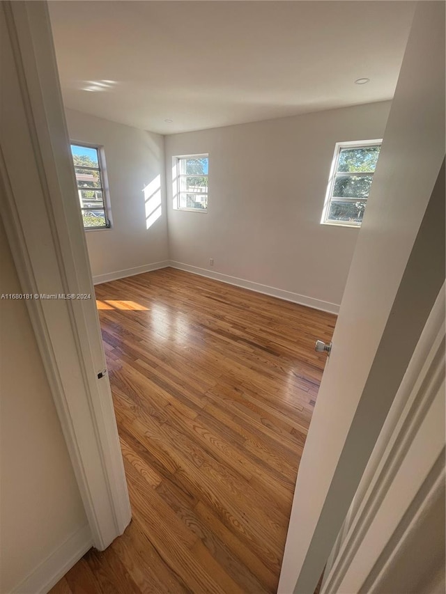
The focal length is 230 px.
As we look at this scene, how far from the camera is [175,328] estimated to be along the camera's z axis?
9.37 feet

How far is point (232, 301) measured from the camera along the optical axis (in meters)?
3.64

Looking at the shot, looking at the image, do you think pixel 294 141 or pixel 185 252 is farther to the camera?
pixel 185 252

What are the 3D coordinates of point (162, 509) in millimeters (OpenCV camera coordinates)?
(-313, 1103, 1214)

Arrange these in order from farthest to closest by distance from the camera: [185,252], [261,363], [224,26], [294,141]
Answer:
[185,252] → [294,141] → [261,363] → [224,26]

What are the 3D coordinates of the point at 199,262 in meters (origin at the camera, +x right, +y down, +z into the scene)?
(-0.47, -0.69, 4.73)

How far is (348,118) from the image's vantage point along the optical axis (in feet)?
8.93

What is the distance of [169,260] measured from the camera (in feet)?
17.1

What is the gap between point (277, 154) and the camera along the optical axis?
3287 mm

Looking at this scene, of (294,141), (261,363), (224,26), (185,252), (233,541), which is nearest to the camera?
(233,541)

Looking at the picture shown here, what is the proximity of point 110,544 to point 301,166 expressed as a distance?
3.91 meters

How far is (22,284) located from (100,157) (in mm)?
4066

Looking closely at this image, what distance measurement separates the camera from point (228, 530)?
1146 millimetres

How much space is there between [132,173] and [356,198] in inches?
142

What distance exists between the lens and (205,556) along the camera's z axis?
1059 millimetres

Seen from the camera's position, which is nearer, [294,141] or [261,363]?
[261,363]

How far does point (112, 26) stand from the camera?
5.00 ft

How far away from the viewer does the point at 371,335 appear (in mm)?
445

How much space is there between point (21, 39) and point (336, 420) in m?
1.12

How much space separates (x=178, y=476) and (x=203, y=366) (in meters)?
0.96

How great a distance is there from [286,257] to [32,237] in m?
3.40

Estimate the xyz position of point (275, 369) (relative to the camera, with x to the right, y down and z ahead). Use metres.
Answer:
(0.51, 0.70, 2.25)

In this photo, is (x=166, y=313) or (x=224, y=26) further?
(x=166, y=313)
